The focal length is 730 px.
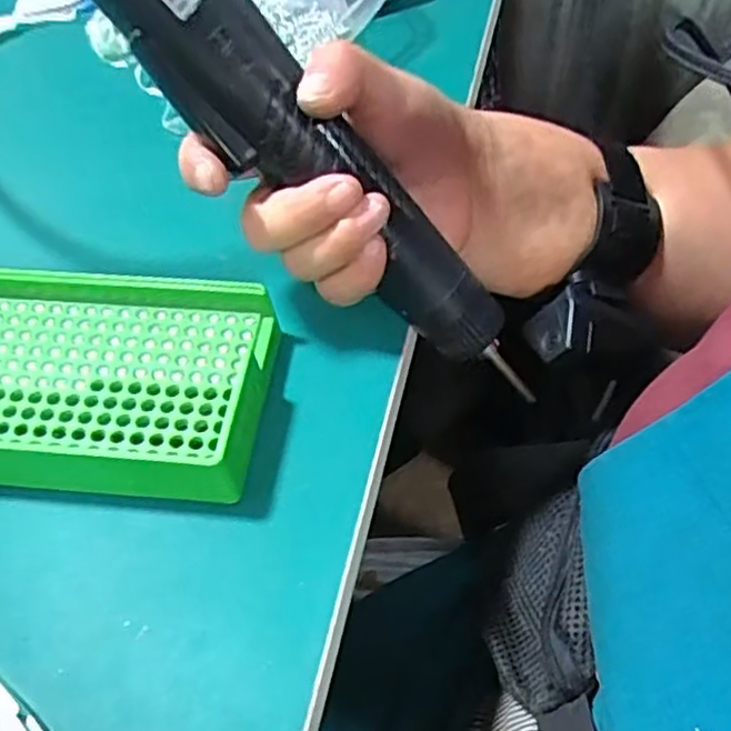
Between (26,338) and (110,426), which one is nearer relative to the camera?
(110,426)

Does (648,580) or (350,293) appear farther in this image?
(350,293)

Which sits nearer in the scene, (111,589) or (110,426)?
(111,589)

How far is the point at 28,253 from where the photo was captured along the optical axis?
39.2 cm

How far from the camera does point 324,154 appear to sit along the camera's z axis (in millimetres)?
294

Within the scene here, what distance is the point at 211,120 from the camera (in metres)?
0.28

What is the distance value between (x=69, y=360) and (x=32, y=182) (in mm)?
150

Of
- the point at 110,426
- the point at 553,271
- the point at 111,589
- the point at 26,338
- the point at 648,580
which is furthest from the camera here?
the point at 553,271

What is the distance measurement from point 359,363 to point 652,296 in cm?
16.2

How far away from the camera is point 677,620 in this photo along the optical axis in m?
0.23

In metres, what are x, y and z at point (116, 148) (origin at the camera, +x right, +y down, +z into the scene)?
(-0.135, -0.112, 0.438)

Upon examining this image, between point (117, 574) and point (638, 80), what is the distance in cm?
107.7

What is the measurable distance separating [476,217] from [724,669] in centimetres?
22.0

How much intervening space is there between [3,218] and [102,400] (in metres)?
0.15

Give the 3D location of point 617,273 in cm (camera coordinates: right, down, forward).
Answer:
(12.3, -4.1, 36.1)

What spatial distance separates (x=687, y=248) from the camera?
1.190ft

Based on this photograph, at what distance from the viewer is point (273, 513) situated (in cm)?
28.3

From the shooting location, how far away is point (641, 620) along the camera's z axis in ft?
0.78

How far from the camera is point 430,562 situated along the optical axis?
480 millimetres

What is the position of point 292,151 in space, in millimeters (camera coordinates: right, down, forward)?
(-26, -75, 292)

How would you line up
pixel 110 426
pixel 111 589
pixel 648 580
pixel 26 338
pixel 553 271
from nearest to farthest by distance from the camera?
1. pixel 648 580
2. pixel 111 589
3. pixel 110 426
4. pixel 26 338
5. pixel 553 271

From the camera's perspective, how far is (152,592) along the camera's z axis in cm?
26.6

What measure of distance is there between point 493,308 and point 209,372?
0.407 feet
